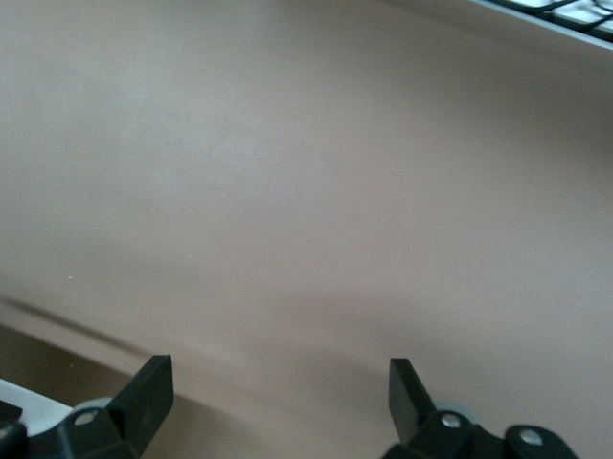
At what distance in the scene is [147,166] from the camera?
1.224ft

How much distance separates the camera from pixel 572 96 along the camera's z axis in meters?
0.350

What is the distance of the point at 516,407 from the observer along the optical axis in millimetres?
353

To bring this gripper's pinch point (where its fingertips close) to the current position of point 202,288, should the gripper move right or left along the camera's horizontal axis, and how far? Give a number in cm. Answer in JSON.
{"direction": "left", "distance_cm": 9.5}

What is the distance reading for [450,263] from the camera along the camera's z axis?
357 millimetres

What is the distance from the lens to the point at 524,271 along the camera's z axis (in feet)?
1.157

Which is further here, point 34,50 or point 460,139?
point 34,50

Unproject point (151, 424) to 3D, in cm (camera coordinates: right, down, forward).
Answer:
(-5.6, 6.8, 13.0)

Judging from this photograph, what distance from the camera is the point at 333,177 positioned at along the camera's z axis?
36.3cm

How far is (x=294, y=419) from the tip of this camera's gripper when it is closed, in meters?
0.238

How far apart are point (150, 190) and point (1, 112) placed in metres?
0.181

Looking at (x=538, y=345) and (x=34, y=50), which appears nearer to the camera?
(x=538, y=345)

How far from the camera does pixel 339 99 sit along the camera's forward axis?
1.189ft

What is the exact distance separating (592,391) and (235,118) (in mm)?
434

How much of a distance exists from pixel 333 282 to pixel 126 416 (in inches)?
10.32

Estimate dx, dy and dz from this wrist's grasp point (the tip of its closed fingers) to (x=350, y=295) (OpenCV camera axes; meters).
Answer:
(0.051, 0.003, 0.198)

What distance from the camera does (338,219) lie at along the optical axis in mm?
363

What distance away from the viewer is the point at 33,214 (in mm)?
380

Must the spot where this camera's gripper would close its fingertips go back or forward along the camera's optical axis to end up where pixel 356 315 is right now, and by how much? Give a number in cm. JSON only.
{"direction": "forward", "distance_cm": 19.8}

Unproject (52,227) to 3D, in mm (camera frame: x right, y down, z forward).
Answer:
(-265, -4, 379)

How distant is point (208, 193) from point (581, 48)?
385 millimetres

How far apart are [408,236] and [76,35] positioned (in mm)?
395

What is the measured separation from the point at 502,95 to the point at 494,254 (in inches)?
6.07

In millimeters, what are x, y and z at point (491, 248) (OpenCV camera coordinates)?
(176, 17, 355)
